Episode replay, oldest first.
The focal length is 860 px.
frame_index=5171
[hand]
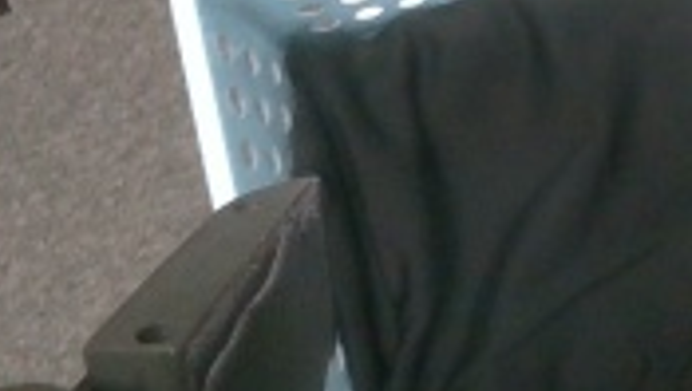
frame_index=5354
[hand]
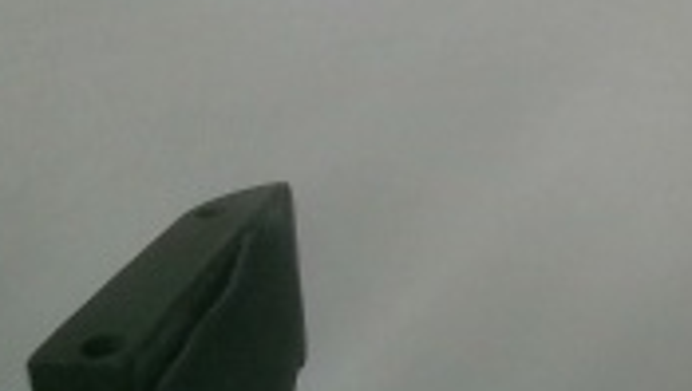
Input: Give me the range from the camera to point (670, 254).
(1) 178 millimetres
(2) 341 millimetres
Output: (1) 178 millimetres
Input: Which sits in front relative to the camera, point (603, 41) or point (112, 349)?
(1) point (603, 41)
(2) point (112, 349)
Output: (2) point (112, 349)
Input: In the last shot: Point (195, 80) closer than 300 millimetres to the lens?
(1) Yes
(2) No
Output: (1) Yes
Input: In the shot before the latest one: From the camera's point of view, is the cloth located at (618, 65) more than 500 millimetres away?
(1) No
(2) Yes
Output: (1) No
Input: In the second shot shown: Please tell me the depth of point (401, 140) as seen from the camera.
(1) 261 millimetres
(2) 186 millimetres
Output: (2) 186 millimetres
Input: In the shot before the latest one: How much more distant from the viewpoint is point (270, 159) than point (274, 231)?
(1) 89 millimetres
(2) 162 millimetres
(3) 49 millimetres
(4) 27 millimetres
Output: (2) 162 millimetres
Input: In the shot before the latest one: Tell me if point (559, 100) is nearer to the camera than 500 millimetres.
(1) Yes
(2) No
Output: (1) Yes
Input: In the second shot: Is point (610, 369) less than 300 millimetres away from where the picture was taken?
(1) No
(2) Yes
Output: (2) Yes
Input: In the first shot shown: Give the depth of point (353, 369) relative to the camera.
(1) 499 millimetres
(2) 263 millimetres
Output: (2) 263 millimetres
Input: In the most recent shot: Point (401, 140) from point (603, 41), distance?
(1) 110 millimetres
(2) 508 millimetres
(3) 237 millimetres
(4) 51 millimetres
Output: (4) 51 millimetres
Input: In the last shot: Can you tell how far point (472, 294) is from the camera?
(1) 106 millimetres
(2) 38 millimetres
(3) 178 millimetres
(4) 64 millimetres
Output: (3) 178 millimetres
